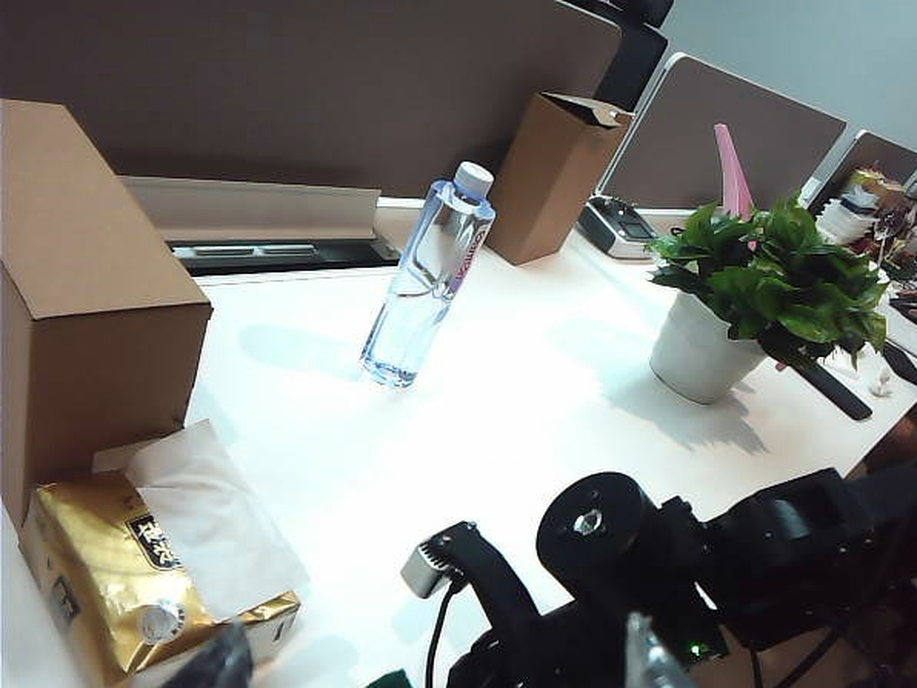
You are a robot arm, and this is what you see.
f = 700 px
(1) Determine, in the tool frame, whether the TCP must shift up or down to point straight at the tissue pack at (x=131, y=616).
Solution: down
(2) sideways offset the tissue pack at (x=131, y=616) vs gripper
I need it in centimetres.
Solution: left 18.6 cm
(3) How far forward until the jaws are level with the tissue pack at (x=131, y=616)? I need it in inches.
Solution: approximately 7.5 in
